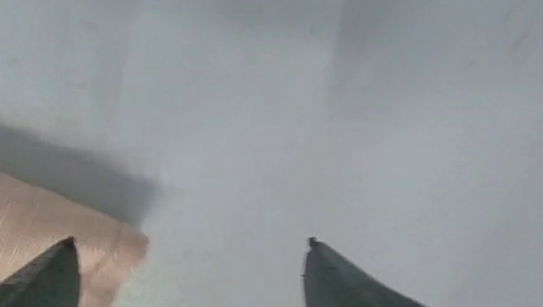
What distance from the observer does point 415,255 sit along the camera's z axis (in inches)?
8.27

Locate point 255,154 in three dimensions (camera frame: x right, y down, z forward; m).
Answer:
(-0.006, 0.000, 0.176)

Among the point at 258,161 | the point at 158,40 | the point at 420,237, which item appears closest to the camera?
the point at 158,40

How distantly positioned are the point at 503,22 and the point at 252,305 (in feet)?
0.408

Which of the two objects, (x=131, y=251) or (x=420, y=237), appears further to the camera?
(x=420, y=237)

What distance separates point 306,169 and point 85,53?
0.078 metres

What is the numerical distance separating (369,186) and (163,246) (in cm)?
7.2

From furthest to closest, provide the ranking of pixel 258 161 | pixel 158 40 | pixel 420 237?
pixel 420 237
pixel 258 161
pixel 158 40

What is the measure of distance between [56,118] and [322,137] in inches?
3.22

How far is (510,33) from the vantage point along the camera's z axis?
178 millimetres

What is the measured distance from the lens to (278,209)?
18.7cm

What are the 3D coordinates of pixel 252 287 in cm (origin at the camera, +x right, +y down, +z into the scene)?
(-0.7, 4.9, 20.0)

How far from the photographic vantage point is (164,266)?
0.615ft

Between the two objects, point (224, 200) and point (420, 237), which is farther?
point (420, 237)

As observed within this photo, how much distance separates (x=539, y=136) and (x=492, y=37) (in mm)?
42

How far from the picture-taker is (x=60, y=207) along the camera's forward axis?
0.169m

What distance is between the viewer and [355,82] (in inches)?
6.82

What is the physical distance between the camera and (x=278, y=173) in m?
0.181

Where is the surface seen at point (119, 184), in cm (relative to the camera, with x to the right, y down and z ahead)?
(-4.8, 1.0, 17.0)

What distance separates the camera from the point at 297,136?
17.7cm

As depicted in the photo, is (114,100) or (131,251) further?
(131,251)

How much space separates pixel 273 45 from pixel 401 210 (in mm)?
77

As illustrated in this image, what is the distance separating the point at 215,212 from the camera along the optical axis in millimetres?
183
